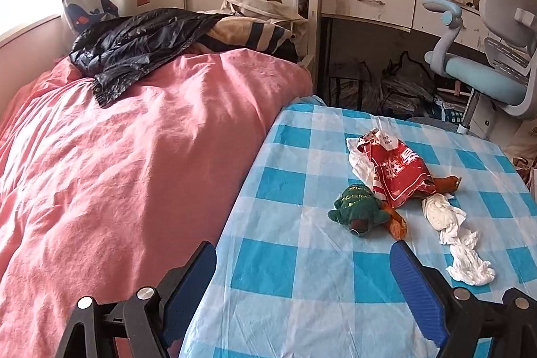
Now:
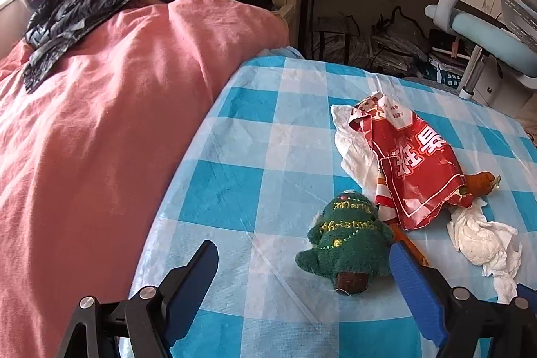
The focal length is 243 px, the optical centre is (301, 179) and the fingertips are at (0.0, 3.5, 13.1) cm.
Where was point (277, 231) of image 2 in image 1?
[316, 205]
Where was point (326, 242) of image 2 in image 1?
[344, 205]
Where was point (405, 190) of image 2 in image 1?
[392, 185]
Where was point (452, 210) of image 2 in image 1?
[424, 197]
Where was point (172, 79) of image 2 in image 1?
[239, 115]
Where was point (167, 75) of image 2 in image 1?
[234, 112]
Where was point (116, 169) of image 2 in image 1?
[210, 166]
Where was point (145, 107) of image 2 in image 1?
[224, 131]
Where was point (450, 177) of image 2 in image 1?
[418, 175]
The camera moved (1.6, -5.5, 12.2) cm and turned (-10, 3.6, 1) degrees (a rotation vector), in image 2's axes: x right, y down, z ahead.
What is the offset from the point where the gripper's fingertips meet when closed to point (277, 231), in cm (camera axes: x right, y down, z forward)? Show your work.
Same point in image 1: (316, 205)
Lens distortion: small
Corrected for the turn = (316, 205) rotated by (10, -3.6, -1) degrees = (301, 162)
Parallax in y = 162 - 231 = -69 px
Pixels from centre = 162 - 179 = -17 px
Depth = (focal length * move down - pixels from centre * move ahead) / parallax = (243 * (-5.5) - (-17) * 12.2) / (-69) = (-1336.5 - (-207.4)) / (-69) = -1129.1 / (-69) = 16.4 cm
Right of the camera = (x - centre x) * depth / focal length = (277 - 301) * 16.4 / 243 = -1.6 cm
Down from the camera = (y - centre y) * depth / focal length = (231 - 179) * 16.4 / 243 = 3.5 cm
From the fingertips = (right, down, depth) - fingertips = (-1.6, 3.5, 16.4) - (0.0, 3.5, 13.1) = (-1.6, 0.0, 3.3) cm
Would closing now pinch that exact spot? no
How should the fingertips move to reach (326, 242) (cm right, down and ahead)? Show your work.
Same point in image 1: (344, 205)
Lens distortion: small
Corrected for the turn = (344, 205) rotated by (10, -3.6, -1) degrees = (328, 162)
Parallax in y = 162 - 242 = -80 px
Pixels from centre = 162 - 179 = -17 px
Depth = (focal length * move down - pixels from centre * move ahead) / parallax = (243 * (-5.5) - (-17) * 12.2) / (-80) = (-1336.5 - (-207.4)) / (-80) = -1129.1 / (-80) = 14.1 cm
Right of the camera: about 1.5 cm
Down from the camera: about 3.8 cm
From the fingertips = (right, down, depth) - fingertips = (1.5, 3.8, 14.1) - (0.0, 3.5, 13.1) = (1.5, 0.3, 1.0) cm
Would closing now pinch that exact spot? maybe
